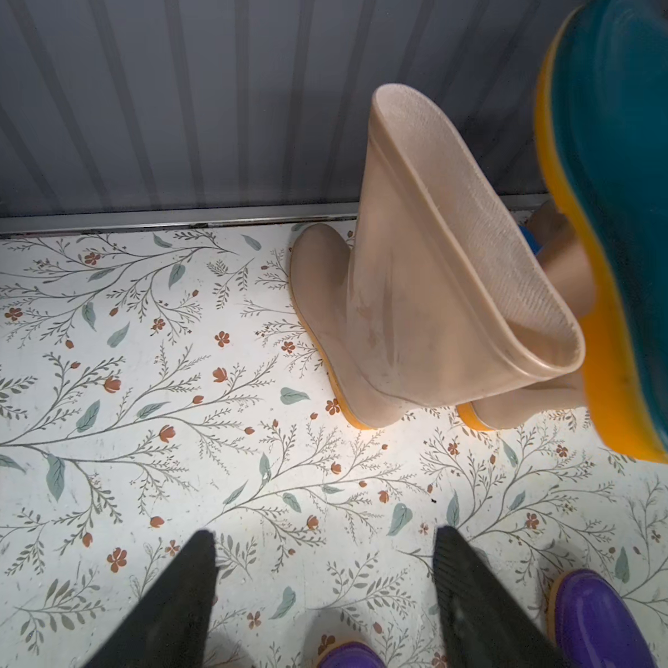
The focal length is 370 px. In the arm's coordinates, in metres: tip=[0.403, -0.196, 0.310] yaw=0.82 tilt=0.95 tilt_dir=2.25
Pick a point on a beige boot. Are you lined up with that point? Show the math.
Beige boot: pixel (436, 260)
Where the gripper would land if lowered vertically: (264, 536)
Gap right in the image ≈ 0.065 m
Gap up in the image ≈ 0.117 m
Image right, in the arm's axes = (cos(yaw), sin(yaw)) = (cos(0.82), sin(0.82)) = (0.682, 0.731)
Image up, in the arm's axes = (-sin(yaw), cos(yaw)) = (-0.731, 0.682)
Move = gap right * image right + gap up * image up = 0.065 * (0.682, 0.731) + 0.117 * (-0.731, 0.682) = (-0.041, 0.127) m
New position = tip + move = (0.403, -0.196) + (-0.041, 0.127) = (0.362, -0.069) m
Distance to move = sqrt((-0.041)^2 + 0.127^2) = 0.133 m
Lined up (within 0.02 m)? 0.133 >= 0.02, so no
